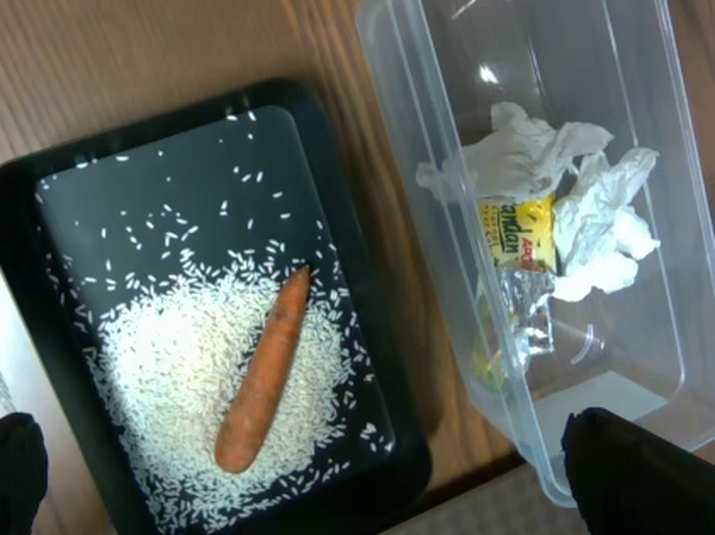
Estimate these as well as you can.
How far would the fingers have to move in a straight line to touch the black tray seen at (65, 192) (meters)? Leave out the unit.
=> 0.268
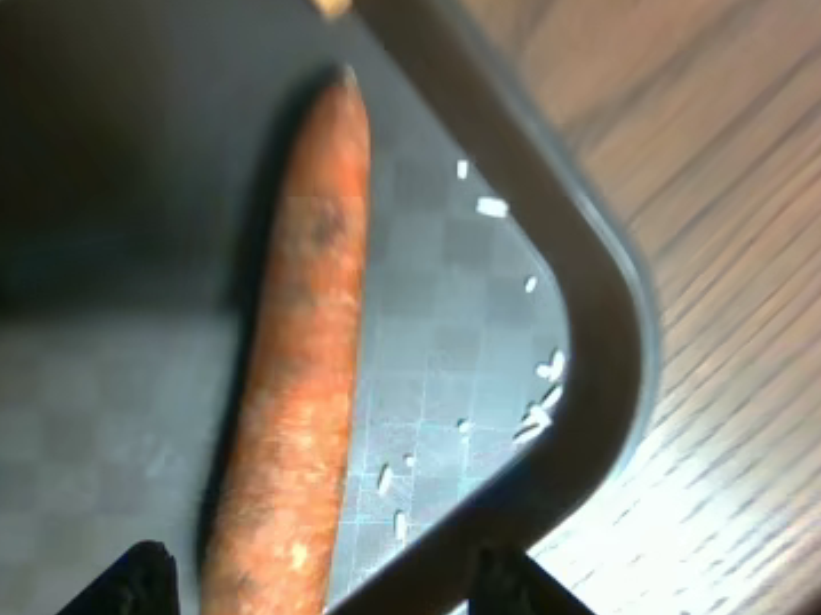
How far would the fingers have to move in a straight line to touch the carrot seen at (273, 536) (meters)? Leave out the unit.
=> 0.056
